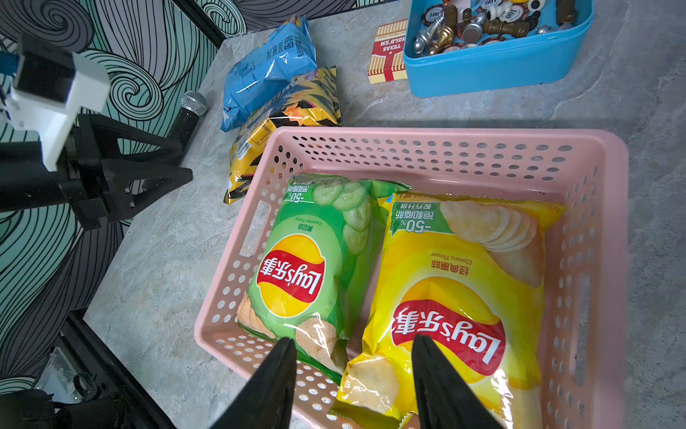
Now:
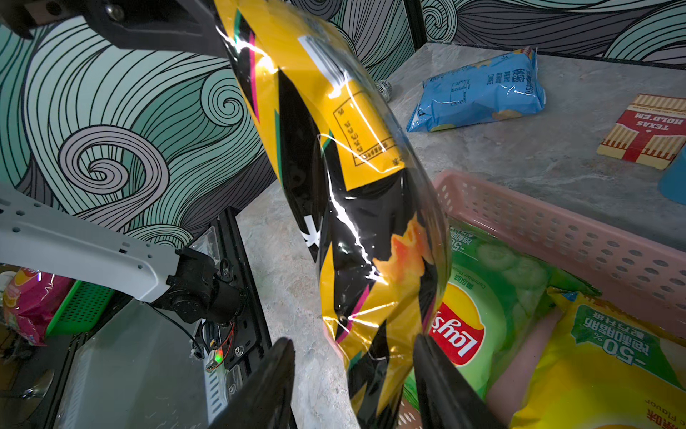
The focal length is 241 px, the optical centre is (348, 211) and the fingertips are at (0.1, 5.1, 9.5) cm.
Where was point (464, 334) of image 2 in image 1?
[311, 273]
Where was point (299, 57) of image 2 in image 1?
out of view
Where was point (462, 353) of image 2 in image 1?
[312, 291]
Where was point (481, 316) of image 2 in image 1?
[321, 251]
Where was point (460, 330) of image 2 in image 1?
[307, 271]
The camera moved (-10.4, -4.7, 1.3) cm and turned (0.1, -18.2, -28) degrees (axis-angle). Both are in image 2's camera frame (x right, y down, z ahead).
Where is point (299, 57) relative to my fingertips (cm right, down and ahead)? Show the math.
In image 1: out of view, so can't triangulate
Estimated depth: about 9.8 cm
Right of the camera: about -2.0 cm
Down from the camera: about -5.9 cm
From the fingertips = (right, down, depth) - fingertips = (-2.0, -5.9, 9.8) - (0.1, 5.1, 9.5) = (-2.1, -11.0, 0.3) cm
Between the fingers? no
